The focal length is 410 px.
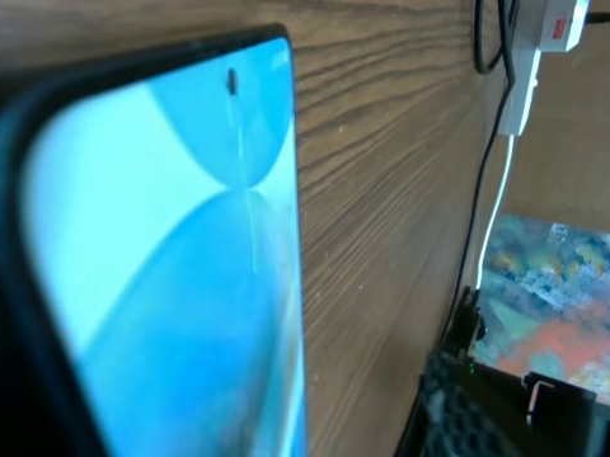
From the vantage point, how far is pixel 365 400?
0.750 feet

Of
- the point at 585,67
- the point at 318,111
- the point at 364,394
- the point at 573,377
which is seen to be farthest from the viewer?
the point at 573,377

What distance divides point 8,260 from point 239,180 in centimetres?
4.0

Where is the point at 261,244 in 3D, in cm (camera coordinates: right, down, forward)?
(-0.9, 0.3, 8.6)

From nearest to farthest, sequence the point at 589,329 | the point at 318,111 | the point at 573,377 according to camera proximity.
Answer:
the point at 318,111 < the point at 589,329 < the point at 573,377

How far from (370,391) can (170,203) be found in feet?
0.682

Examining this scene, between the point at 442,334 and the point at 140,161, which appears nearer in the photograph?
the point at 140,161

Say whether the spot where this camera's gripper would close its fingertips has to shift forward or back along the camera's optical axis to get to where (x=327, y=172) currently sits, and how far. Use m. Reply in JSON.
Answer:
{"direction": "forward", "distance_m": 0.031}

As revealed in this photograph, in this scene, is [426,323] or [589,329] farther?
[589,329]

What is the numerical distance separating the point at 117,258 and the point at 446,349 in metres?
0.474

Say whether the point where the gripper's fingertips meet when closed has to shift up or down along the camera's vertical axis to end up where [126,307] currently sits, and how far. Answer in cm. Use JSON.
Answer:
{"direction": "up", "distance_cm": 2.3}

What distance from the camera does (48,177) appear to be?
0.147 feet

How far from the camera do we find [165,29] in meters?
0.066

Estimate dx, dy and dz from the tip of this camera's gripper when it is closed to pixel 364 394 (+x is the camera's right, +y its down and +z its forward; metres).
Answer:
(0.032, 0.056, 0.128)

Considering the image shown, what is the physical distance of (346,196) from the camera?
14.3cm

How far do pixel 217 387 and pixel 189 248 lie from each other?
1.13 inches

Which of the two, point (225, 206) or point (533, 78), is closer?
point (225, 206)

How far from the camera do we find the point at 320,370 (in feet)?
0.523

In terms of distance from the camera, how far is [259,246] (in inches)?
3.39

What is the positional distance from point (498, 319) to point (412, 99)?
991 mm

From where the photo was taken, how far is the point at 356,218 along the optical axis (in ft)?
0.511

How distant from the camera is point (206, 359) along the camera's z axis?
0.244ft

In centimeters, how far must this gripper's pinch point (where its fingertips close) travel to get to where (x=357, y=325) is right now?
9.5

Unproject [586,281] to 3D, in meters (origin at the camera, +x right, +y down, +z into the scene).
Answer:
(0.606, 0.114, 0.877)

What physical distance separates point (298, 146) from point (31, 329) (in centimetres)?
7.5

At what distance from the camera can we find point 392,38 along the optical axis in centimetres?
14.6

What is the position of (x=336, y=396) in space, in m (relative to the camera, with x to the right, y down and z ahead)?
(0.014, 0.075, 0.182)
